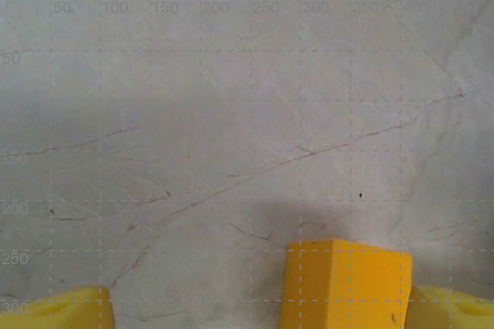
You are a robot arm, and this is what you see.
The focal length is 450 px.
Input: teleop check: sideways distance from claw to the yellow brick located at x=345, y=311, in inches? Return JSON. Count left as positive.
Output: {"left_in": -1.0}
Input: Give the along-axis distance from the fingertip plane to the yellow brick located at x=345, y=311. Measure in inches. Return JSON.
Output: {"value_in": 1.2}
